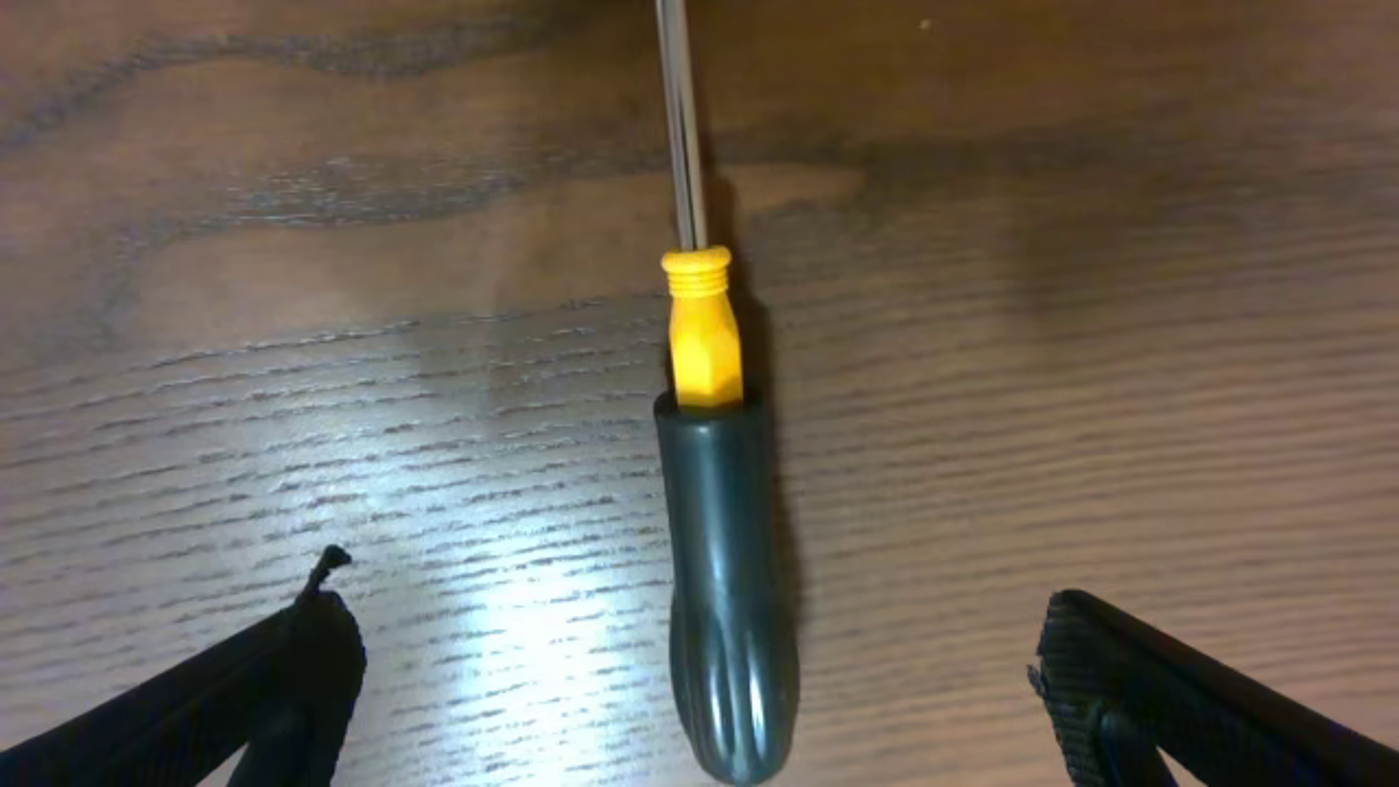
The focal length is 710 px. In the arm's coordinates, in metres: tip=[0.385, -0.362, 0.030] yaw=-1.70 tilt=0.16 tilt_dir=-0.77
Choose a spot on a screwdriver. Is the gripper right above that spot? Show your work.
Screwdriver: at (731, 613)
Going straight down, the gripper lands at: (679, 561)
Gap right in the picture ≈ 0.008 m
Gap up in the picture ≈ -0.009 m
Picture right, in the arm's axes = (cos(yaw), sin(yaw)) = (cos(-1.70), sin(-1.70)) = (-0.129, -0.992)
Picture up, in the arm's axes = (-sin(yaw), cos(yaw)) = (0.992, -0.129)
Move = gap right · picture right + gap up · picture up = 0.008 · (-0.129, -0.992) + (-0.009) · (0.992, -0.129) = (-0.010, -0.007) m
New position = tip + move = (0.385, -0.362) + (-0.010, -0.007) = (0.375, -0.369) m
Length of the move = √((-0.010)² + (-0.007)²) = 0.012 m
Lined up (within 0.02 m)? 0.012 < 0.02, so yes
